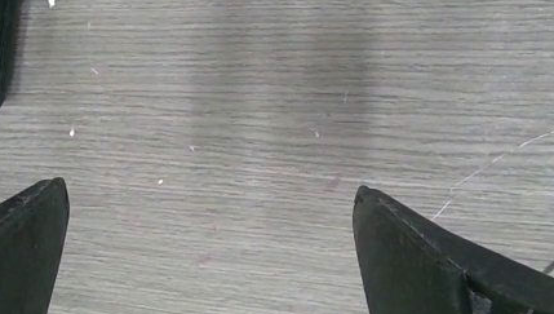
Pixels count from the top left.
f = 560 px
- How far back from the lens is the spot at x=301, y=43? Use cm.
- 23.1cm.
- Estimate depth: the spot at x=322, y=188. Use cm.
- 24.7cm.
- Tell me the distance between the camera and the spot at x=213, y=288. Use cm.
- 27.0cm.
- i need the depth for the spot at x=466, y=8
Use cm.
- 21.7cm.
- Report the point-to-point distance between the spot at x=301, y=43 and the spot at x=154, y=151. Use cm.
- 8.4cm.
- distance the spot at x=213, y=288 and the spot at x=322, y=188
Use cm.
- 7.5cm.
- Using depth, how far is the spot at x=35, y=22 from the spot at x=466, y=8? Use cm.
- 18.7cm.
